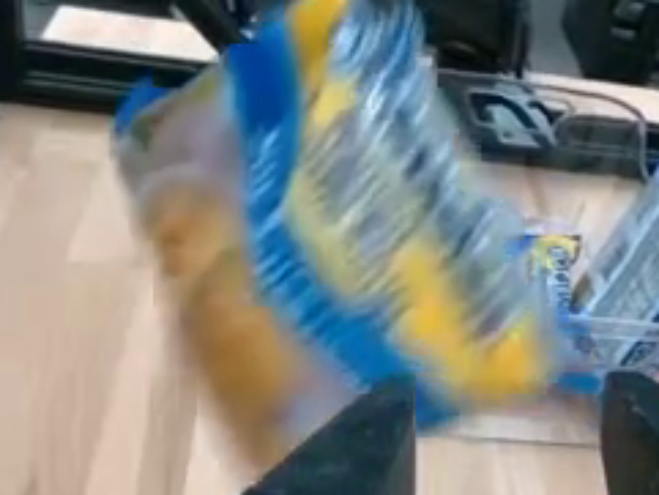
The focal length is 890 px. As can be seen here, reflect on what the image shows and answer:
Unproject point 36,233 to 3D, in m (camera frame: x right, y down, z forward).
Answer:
(-0.183, -0.008, 0.583)

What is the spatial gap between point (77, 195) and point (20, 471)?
232 mm

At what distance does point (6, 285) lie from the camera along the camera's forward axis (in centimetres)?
54.0

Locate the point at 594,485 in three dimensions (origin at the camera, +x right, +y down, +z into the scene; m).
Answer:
(0.145, 0.129, 0.469)

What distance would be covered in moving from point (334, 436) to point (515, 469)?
41.1cm

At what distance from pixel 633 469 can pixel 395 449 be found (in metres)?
0.027

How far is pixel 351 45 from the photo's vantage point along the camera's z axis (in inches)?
7.57

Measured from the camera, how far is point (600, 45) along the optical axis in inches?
116.23

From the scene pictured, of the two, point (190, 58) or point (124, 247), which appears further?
point (190, 58)

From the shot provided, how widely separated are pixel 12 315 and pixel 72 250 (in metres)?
0.065

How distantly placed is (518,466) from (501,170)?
29.9 cm

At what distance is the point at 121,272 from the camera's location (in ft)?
1.841

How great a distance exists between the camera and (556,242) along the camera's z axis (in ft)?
2.006

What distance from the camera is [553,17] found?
129.65 inches

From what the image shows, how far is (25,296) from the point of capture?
0.536 m

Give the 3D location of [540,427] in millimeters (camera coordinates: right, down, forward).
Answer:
(121, 103, 495)

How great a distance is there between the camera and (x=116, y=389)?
48.5 centimetres

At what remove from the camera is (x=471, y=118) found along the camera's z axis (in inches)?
27.33

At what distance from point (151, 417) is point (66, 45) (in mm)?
397
